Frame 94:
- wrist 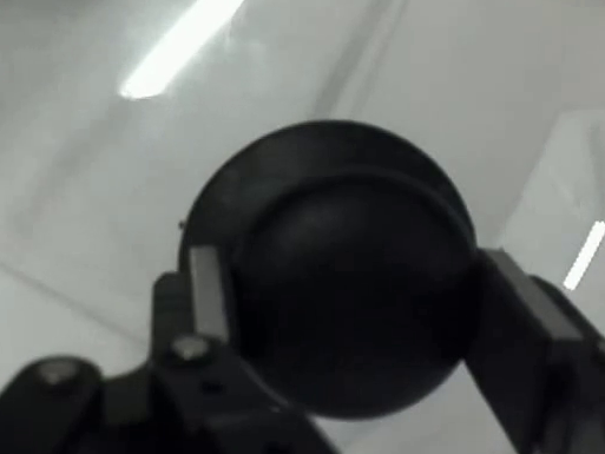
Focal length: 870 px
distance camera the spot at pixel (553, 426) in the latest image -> 14.0cm
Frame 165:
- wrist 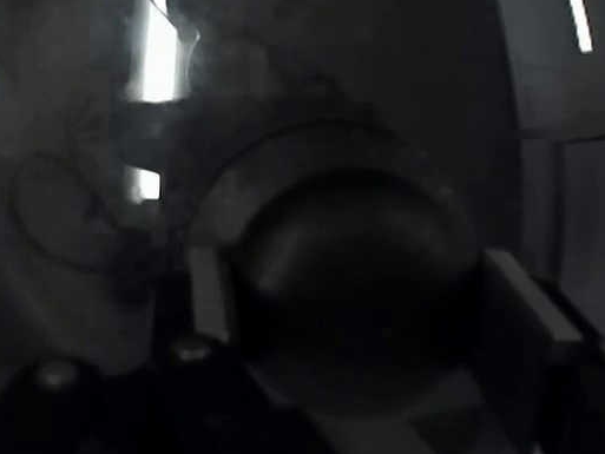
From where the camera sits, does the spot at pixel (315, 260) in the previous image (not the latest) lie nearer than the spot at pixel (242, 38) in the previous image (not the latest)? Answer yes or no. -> Yes
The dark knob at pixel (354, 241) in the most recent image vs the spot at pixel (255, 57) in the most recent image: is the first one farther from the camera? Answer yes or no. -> No
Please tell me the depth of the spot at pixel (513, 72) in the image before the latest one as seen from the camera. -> 29.0cm
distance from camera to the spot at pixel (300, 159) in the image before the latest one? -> 16.8cm
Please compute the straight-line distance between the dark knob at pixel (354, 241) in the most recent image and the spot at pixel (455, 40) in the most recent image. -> 7.0cm
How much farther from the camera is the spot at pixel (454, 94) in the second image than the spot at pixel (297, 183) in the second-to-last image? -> 4.4cm
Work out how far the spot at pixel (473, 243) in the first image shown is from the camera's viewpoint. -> 16.8cm
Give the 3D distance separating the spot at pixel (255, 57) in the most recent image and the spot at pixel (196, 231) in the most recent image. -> 4.7cm
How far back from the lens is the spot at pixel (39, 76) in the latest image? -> 18.8cm
